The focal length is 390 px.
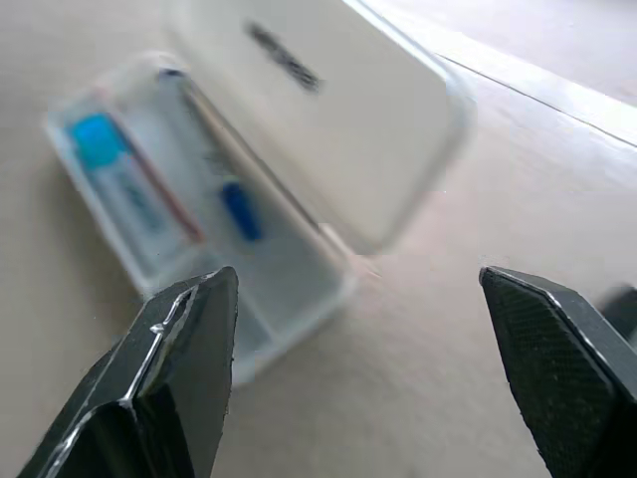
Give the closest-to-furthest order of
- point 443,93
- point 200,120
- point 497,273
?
point 497,273
point 443,93
point 200,120

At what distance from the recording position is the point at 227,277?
0.308 feet

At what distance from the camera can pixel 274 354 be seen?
0.183m

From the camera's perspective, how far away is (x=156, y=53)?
0.855ft

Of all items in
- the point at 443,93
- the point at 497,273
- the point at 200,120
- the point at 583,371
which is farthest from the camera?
the point at 200,120

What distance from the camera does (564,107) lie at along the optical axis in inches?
8.56

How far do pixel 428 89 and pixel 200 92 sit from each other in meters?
0.153

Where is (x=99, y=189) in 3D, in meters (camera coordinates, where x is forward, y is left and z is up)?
(0.211, 0.117, 0.028)

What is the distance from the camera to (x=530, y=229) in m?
0.196

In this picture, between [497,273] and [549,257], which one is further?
[549,257]

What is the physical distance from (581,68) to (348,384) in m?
0.222

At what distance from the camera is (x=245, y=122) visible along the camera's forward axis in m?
0.216

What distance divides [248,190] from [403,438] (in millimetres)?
145

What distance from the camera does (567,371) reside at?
6.5cm

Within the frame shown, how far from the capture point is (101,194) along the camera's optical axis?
0.210 metres

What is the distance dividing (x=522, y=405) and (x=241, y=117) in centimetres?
19.1

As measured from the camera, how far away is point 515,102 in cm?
22.3

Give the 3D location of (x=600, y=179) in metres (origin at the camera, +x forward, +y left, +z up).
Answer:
(0.202, -0.151, 0.032)

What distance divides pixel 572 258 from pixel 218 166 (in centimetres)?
19.2

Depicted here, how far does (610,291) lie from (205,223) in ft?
0.665

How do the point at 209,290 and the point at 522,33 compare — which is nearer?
the point at 209,290

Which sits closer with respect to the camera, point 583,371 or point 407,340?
point 583,371

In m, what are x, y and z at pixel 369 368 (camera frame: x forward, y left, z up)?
(0.179, -0.026, -0.059)
